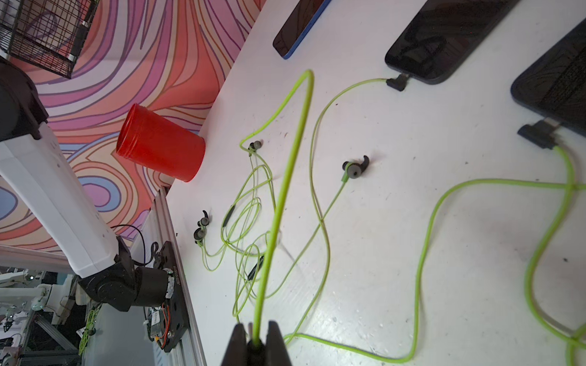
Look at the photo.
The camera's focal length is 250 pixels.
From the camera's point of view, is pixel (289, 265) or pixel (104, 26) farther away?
Pixel (104, 26).
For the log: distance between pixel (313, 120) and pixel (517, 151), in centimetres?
19.9 cm.
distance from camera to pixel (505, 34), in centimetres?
22.4 cm.
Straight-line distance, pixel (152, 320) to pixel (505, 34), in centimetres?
57.9 cm.
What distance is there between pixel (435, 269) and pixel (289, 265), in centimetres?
14.2 cm.
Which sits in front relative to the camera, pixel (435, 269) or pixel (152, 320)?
Pixel (435, 269).
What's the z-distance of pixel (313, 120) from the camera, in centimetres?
33.7 cm.
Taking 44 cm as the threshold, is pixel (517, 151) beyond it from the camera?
No.
